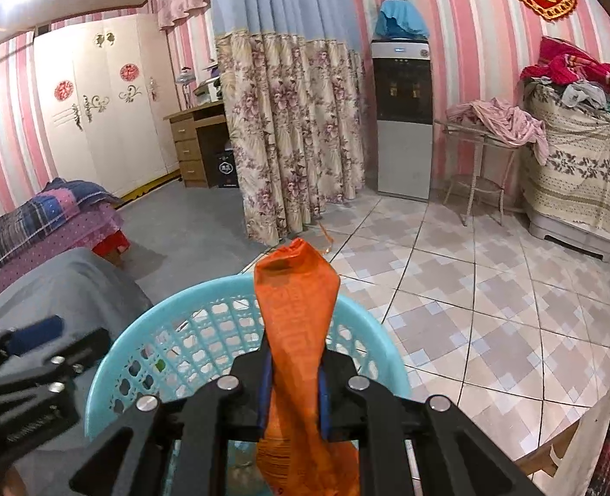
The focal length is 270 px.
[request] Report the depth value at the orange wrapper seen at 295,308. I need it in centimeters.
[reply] ~11.1 cm.
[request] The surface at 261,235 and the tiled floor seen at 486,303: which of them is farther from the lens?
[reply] The surface at 261,235.
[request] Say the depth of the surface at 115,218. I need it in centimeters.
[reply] ~107.7 cm.
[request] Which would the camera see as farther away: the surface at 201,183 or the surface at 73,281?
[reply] The surface at 201,183.
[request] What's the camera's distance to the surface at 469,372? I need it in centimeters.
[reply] ~60.7 cm.
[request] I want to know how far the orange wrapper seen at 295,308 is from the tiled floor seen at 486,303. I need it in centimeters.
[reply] ~99.4 cm.
